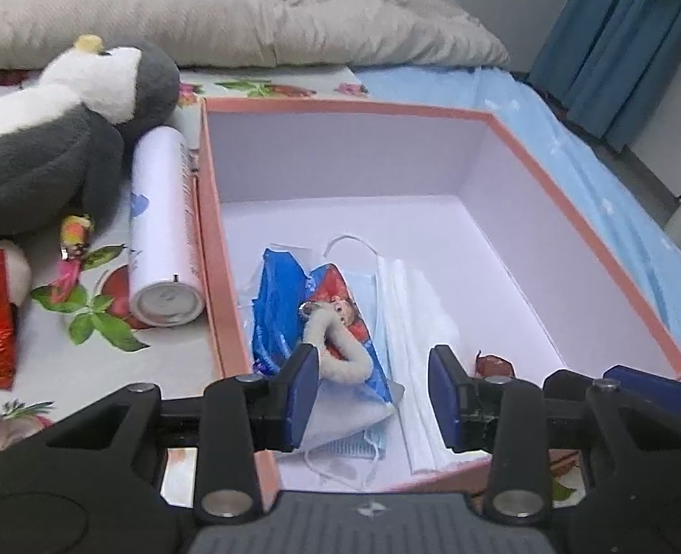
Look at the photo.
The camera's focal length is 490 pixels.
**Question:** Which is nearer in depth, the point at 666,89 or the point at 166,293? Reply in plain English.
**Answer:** The nearer one is the point at 166,293.

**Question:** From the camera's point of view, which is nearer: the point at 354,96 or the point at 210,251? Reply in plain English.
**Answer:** That's the point at 210,251.

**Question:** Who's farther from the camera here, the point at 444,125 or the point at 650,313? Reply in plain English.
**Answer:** I'd go with the point at 444,125.

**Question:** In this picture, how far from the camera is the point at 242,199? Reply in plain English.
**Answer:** Around 49.1 centimeters.

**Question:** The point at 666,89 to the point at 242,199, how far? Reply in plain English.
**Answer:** Close to 223.0 centimeters.

